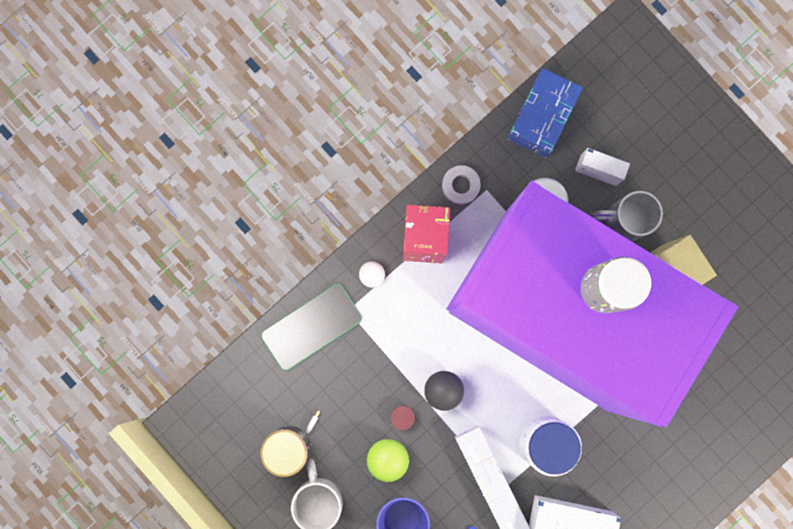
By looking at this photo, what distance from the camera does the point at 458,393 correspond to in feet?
6.686

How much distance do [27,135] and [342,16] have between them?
2.704 feet

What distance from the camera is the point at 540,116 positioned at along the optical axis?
2.058m

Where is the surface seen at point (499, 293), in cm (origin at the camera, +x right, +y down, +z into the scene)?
(13.9, 4.0, 168.5)

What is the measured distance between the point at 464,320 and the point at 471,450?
0.711 feet

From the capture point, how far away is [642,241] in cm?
211.4

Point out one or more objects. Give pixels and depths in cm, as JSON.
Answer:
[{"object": "mug", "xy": [316, 502], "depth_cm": 207.9}]

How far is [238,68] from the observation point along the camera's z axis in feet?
10.069

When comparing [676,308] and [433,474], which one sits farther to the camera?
[433,474]

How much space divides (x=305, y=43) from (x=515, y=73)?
1.718 ft

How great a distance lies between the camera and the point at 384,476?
2.031m

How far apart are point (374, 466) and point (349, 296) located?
0.946ft

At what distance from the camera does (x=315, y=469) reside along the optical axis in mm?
2063

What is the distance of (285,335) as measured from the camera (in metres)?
2.092

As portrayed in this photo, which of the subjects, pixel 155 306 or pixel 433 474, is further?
pixel 155 306

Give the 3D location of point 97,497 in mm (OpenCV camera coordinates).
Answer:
(-717, 558, 2997)

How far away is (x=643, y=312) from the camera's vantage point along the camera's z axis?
1.684 m
